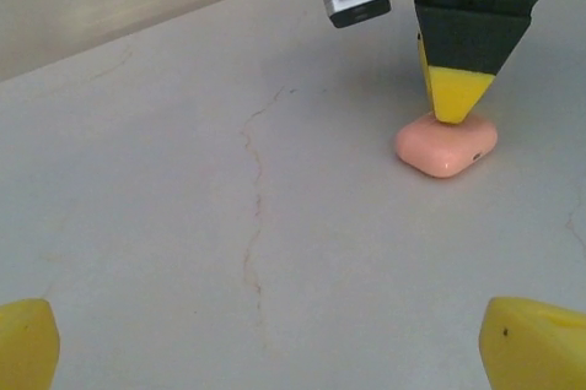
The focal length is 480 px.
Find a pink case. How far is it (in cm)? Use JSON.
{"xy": [441, 150], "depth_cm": 28.0}
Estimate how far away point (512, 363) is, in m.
0.08
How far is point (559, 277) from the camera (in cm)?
22.3
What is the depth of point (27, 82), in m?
0.45
